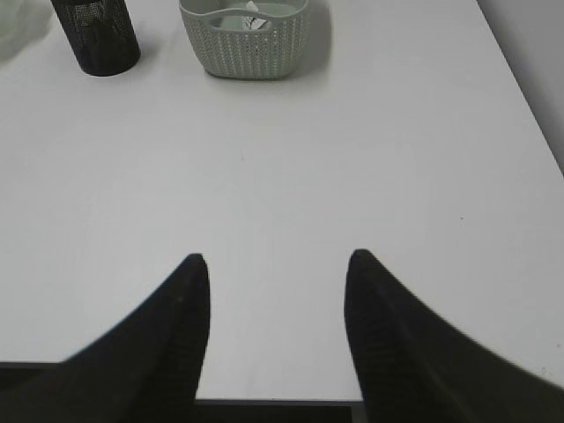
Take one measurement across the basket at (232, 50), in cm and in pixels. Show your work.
Physical span ≈ 13.4 cm
Edges: (189, 39), (307, 39)
Span in pixels = 307 - 189 = 118 px
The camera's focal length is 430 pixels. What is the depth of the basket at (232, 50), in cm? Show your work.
Depth = focal length · physical span / span in pixels = 430 · 13.4 / 118 = 48.8 cm
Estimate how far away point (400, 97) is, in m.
0.500
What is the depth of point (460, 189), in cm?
41.7
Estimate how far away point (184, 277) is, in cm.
10.1
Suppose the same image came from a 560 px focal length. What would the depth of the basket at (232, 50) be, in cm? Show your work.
Depth = focal length · physical span / span in pixels = 560 · 13.4 / 118 = 63.6 cm
